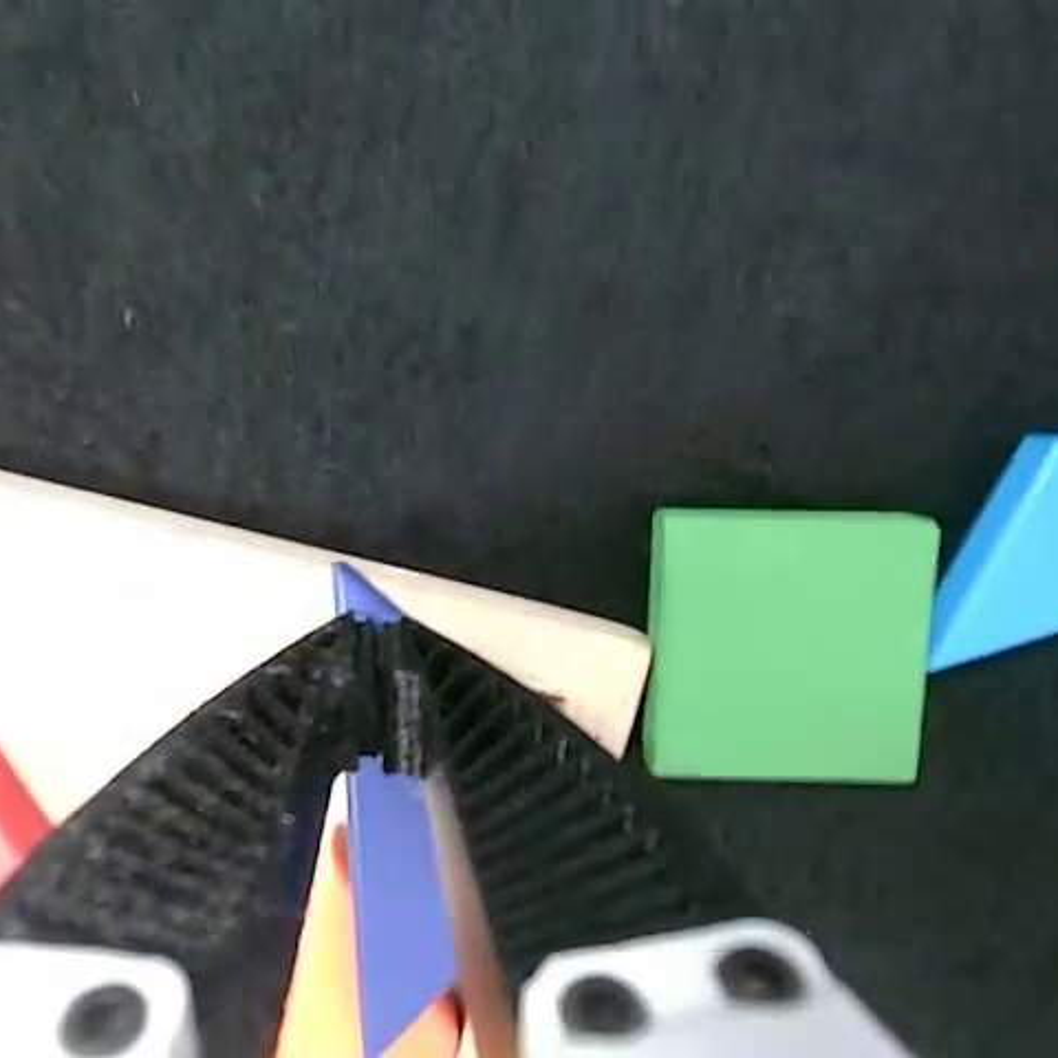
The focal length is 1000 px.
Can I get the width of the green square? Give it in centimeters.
3.6 cm
